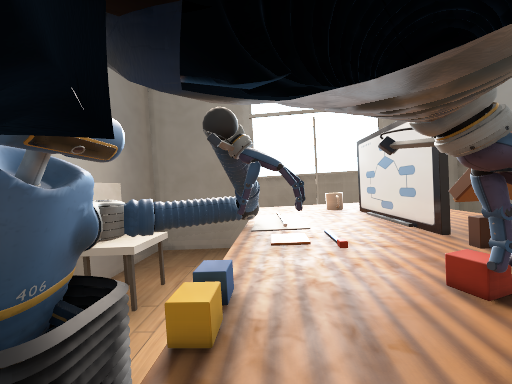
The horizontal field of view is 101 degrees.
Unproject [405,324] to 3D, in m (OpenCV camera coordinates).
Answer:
(0.172, 0.153, 0.241)

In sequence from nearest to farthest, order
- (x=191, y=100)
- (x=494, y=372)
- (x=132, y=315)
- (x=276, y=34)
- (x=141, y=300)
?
(x=276, y=34) < (x=494, y=372) < (x=132, y=315) < (x=141, y=300) < (x=191, y=100)

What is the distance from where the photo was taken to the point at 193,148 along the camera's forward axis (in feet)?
10.231

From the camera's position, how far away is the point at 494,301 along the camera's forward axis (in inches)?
10.82

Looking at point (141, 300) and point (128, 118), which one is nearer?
point (141, 300)

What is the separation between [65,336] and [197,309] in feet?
1.123

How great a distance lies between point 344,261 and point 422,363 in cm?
25.5

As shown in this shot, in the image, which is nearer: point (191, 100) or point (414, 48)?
point (414, 48)

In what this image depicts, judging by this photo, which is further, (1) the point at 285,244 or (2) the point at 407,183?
(2) the point at 407,183

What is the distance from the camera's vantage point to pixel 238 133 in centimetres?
50.2

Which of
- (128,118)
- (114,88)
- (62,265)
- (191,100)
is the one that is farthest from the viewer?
(191,100)

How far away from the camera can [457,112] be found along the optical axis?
222 mm

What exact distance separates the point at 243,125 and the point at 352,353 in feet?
10.083

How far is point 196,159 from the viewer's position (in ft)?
10.237

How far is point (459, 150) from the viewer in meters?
0.234

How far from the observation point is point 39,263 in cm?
45.4

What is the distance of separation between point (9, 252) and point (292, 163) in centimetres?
275.9

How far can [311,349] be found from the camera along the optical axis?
21.3cm

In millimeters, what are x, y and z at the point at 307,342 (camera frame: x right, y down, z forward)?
(55, 160, 223)

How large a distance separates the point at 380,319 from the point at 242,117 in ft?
10.096

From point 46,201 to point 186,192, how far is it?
2.782 m

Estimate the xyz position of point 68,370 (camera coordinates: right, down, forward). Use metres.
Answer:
(-0.350, 0.333, 0.392)

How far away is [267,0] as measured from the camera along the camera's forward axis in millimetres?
78
